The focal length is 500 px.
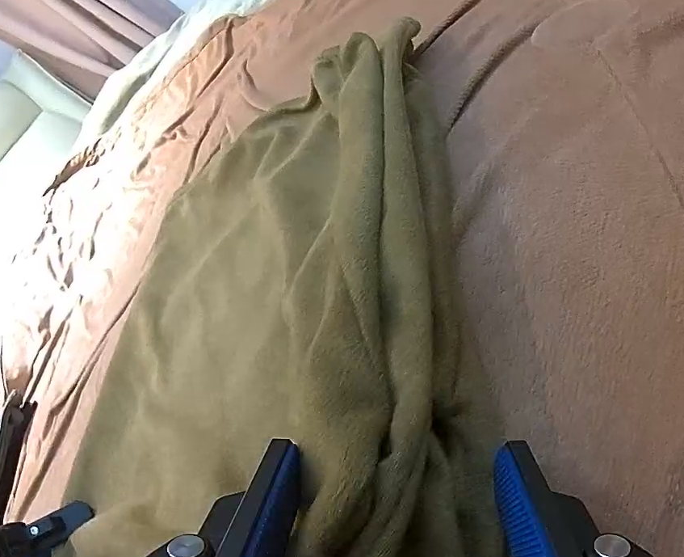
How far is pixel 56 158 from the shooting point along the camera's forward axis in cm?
161.7

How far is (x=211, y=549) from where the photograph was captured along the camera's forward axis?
0.251 feet

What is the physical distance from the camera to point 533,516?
81 millimetres

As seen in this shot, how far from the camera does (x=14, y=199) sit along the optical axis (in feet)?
4.712

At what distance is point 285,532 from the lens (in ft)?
0.315

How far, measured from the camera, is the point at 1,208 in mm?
1386

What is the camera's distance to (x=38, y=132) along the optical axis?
1.593 metres
